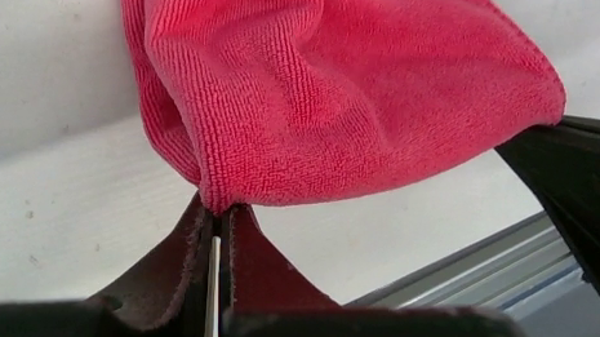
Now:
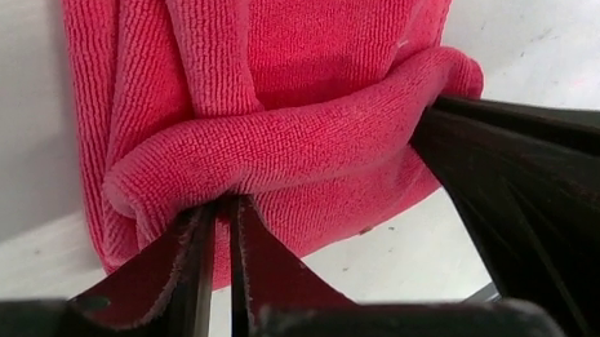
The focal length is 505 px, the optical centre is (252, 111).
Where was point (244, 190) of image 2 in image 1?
moved
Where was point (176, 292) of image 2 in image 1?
on the gripper
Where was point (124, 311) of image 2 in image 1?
on the gripper
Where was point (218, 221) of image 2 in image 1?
on the gripper
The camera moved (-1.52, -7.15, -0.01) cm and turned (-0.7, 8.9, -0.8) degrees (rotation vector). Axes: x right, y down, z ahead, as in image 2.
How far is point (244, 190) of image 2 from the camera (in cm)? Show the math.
In image 1: it moved, so can't triangulate
Estimated depth ~ 13.6 cm
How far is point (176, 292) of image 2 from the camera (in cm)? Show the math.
In image 1: it moves with the camera, so can't triangulate
Estimated depth ~ 7.6 cm
